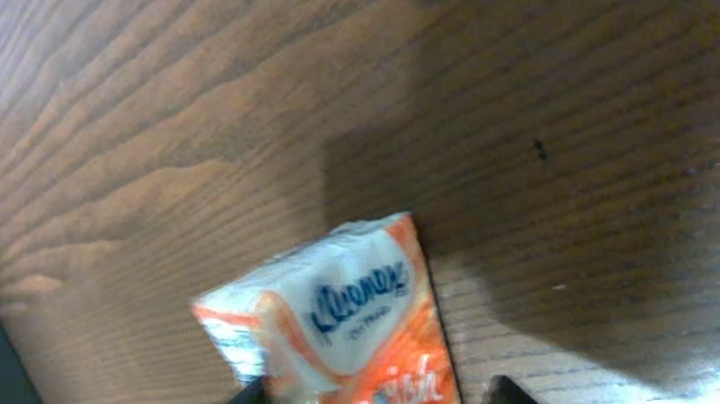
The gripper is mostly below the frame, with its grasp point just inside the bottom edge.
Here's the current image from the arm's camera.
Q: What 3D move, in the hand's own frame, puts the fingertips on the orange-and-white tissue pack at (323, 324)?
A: Seen from the gripper's frame, the fingertips reach the orange-and-white tissue pack at (323, 324) by moving 0.9 centimetres to the left, 2.0 centimetres up and 0.0 centimetres forward.
